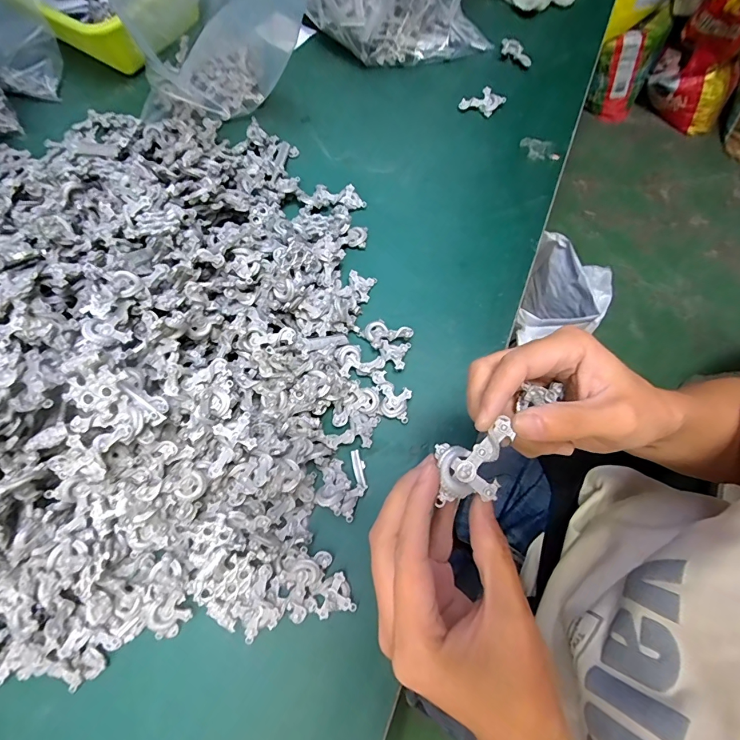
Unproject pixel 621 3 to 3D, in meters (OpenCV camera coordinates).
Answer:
(0.863, -1.257, 1.390)

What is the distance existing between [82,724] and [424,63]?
75.1cm

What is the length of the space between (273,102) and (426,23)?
0.223 metres

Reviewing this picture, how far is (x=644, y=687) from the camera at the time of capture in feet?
0.714

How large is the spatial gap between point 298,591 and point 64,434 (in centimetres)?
19.6

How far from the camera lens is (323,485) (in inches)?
13.22

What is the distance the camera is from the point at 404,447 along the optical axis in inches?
13.92

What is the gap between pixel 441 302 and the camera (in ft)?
1.339

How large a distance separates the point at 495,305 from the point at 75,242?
36.5cm

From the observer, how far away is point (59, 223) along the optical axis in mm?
311

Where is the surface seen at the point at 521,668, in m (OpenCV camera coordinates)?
(0.062, 0.121, 0.165)

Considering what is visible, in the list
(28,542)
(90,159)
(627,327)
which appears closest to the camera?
(28,542)

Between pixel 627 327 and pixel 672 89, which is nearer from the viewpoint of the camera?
pixel 627 327

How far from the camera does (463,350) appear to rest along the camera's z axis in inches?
15.10

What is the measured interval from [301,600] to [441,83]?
0.601 meters

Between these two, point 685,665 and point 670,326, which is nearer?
point 685,665

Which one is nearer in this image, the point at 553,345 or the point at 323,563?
the point at 553,345

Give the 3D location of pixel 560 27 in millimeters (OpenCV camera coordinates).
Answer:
(252, -452, 536)

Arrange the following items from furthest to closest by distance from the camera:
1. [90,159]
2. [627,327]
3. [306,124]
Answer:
[627,327]
[306,124]
[90,159]

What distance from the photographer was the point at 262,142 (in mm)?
465

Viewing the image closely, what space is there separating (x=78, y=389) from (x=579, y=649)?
36.6cm

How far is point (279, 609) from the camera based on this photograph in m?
0.305

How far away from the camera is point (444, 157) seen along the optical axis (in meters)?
0.482
